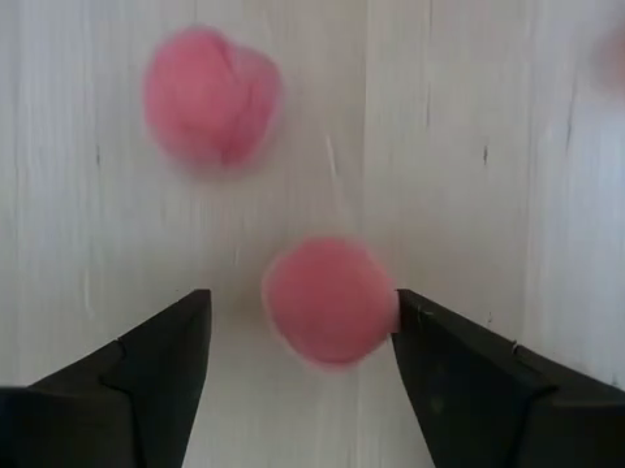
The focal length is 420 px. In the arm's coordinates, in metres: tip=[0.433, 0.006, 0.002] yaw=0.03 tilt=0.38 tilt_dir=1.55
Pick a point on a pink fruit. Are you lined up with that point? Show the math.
Pink fruit: at (330, 299)
Where the gripper would land: (304, 312)
Offset right in the image ≈ 0.005 m
Offset up in the image ≈ 0.004 m
Image right, in the arm's axes = (cos(yaw), sin(yaw)) = (cos(0.03), sin(0.03)) = (1.000, 0.030)
Image up, in the arm's axes = (-sin(yaw), cos(yaw)) = (-0.030, 1.000)
Move = offset right × image right + offset up × image up = 0.005 × (1.000, 0.030) + 0.004 × (-0.030, 1.000) = (0.005, 0.004) m
Target = tip + move = (0.433, 0.006) + (0.005, 0.004) = (0.438, 0.010) m
Distance to move = √(0.005² + 0.004²) = 0.006 m
Lined up (within 0.02 m)? 0.006 < 0.02, so yes
